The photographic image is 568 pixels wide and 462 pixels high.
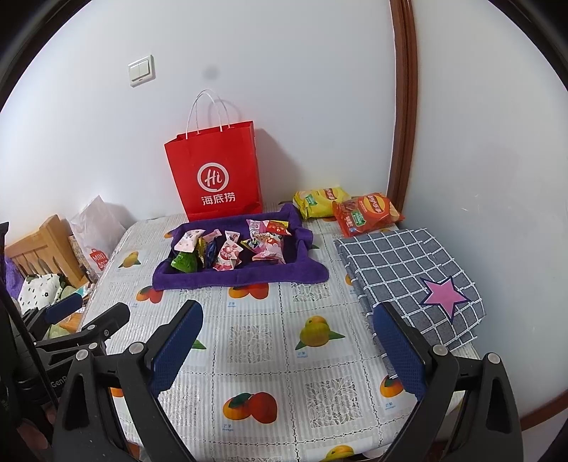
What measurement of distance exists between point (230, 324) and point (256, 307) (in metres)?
0.061

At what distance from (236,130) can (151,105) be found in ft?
1.064

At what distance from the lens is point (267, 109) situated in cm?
54.4

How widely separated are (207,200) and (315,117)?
39.6 centimetres

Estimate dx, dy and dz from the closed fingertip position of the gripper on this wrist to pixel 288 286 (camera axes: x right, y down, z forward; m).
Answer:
(-0.001, 0.055, 0.313)

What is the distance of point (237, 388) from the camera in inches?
11.11

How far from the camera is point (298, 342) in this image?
1.139 feet

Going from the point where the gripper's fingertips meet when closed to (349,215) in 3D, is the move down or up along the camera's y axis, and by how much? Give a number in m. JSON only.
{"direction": "up", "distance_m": 0.106}

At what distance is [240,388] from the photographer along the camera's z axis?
0.282 meters

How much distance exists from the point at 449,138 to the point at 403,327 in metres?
0.601

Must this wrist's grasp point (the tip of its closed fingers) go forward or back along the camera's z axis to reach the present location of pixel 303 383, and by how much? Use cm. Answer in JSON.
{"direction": "forward", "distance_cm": 15.9}

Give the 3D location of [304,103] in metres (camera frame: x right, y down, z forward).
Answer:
(0.045, -0.401, 0.544)

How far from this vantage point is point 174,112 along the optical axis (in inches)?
19.67

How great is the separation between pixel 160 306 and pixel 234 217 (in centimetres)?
30.8

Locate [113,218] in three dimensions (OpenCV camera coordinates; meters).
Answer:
(-0.641, -0.089, 0.610)

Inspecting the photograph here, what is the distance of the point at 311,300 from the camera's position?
0.419 meters

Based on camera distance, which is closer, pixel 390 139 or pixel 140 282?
pixel 140 282

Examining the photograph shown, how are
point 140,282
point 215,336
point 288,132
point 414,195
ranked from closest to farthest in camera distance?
1. point 215,336
2. point 140,282
3. point 288,132
4. point 414,195

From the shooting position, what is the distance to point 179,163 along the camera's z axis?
491 millimetres

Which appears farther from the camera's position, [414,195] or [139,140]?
[414,195]

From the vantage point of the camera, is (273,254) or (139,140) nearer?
(273,254)

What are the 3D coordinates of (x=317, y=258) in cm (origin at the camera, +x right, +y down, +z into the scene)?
(6.8, 3.7, 50.6)

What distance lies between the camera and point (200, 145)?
1.545 ft

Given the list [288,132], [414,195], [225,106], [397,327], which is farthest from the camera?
[414,195]

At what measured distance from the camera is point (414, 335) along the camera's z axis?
79 millimetres

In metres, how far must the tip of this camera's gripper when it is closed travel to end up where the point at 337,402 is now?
0.253

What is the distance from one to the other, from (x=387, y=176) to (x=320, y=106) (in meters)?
0.355
